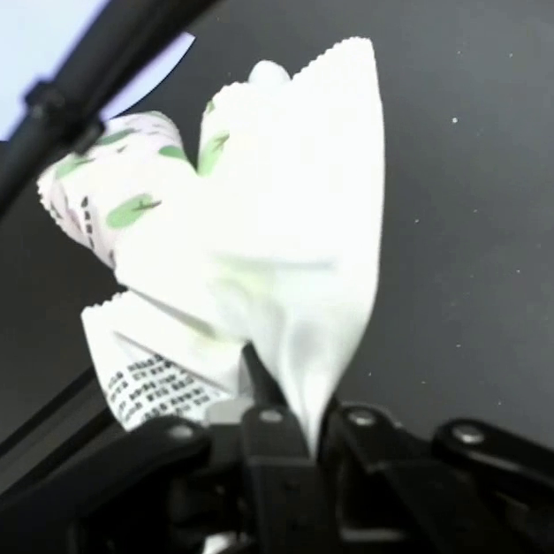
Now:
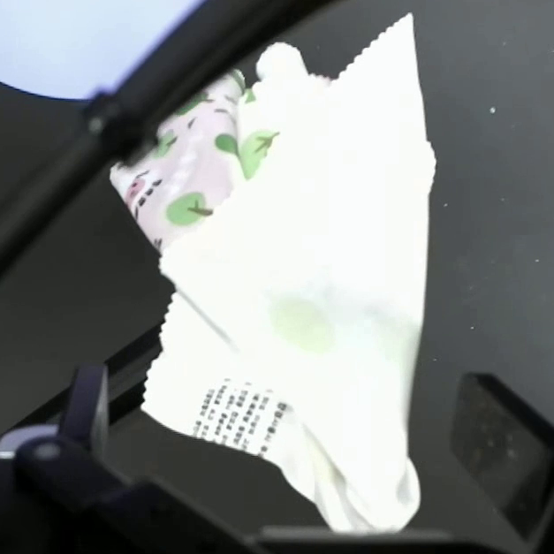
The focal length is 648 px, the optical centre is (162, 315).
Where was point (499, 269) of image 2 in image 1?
[479, 283]
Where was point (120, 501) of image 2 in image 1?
on the gripper
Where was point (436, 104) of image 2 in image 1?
[396, 120]
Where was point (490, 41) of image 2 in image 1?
[443, 52]
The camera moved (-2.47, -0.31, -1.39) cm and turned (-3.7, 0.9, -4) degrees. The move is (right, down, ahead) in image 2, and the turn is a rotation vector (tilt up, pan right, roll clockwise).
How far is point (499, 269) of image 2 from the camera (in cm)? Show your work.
Same point in image 1: (479, 283)
Lens distortion: small
With the camera's turn undone = (479, 283) rotated by (3.7, -0.9, 4) degrees = (471, 263)
Parallax in x = 471 - 499 = -28 px
Pixels from centre = 471 - 162 = 309 px
Depth = (focal length · move right - pixels from centre · move ahead) / parallax = (648 · (-2.47) - 309 · (-1.39)) / (-28) = (-1600.56 - (-429.51)) / (-28) = -1171.05 / (-28) = 41.8 cm
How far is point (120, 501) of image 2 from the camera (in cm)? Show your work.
Same point in image 1: it moves with the camera, so can't triangulate
Depth by eye ≈ 9.4 cm
